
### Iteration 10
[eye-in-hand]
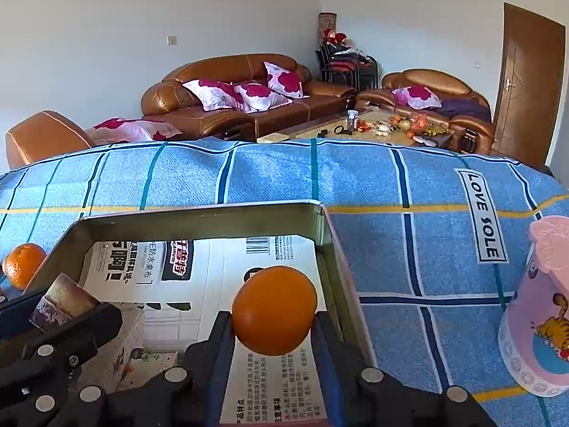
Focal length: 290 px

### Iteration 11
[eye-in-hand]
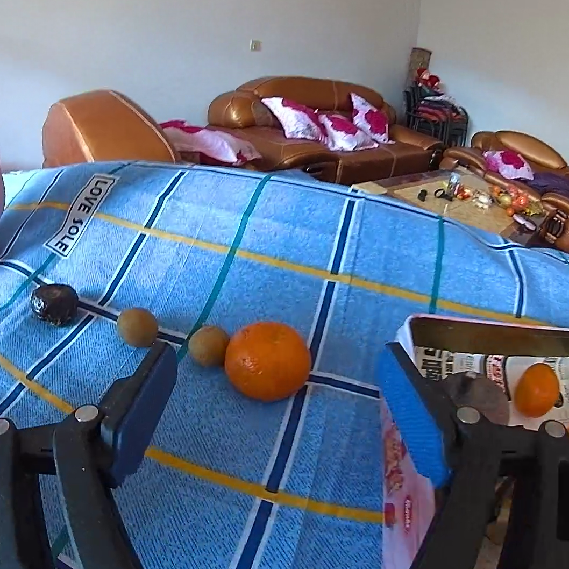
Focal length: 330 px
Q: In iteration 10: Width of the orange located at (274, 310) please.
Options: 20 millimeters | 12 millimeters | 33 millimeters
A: 33 millimeters
